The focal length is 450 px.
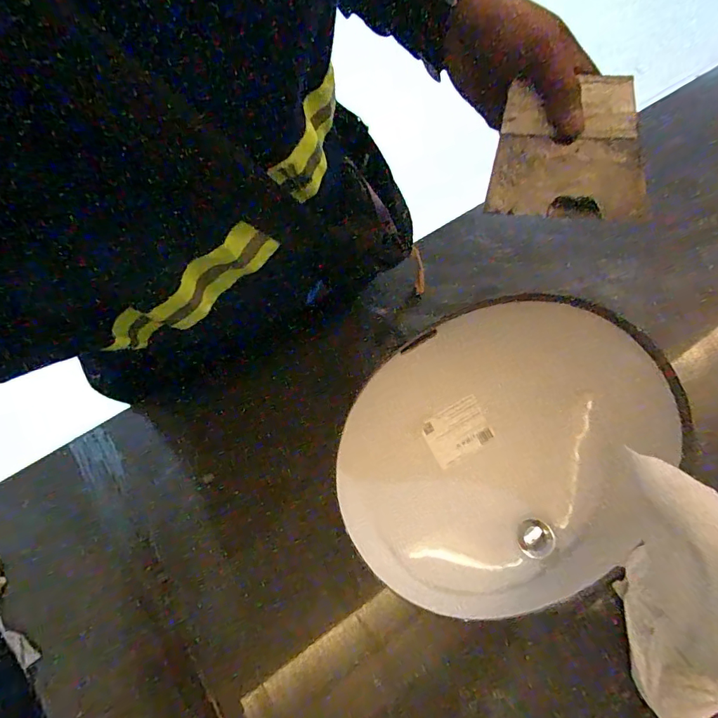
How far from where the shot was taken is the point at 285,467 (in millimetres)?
518

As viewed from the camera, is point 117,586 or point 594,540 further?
point 594,540

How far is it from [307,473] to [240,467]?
0.262 feet

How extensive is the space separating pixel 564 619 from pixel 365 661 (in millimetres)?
201

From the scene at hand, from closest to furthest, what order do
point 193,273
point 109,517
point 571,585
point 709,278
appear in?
point 193,273
point 709,278
point 109,517
point 571,585

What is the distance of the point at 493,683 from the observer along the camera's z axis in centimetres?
42.5

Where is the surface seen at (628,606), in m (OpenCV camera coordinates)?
(0.258, 0.236, 0.427)

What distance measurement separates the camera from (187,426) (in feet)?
1.75

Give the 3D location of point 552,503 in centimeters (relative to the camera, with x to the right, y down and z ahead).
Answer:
(28.5, 21.4, 65.9)

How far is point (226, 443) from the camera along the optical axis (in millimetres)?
530

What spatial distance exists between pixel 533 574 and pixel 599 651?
220mm

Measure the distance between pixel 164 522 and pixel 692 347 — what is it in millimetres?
594

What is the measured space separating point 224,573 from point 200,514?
0.07 meters

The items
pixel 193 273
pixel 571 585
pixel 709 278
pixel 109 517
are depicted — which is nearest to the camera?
pixel 193 273

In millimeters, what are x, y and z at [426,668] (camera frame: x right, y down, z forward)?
(66, 301, 435)

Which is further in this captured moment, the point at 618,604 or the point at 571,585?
the point at 571,585

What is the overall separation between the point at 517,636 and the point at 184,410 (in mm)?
435

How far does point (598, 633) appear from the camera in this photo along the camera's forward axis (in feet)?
1.41

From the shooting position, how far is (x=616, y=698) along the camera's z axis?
0.40 m

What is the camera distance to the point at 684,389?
1.703 ft

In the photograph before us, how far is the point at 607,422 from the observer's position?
2.056 feet

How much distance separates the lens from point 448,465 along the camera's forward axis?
668mm
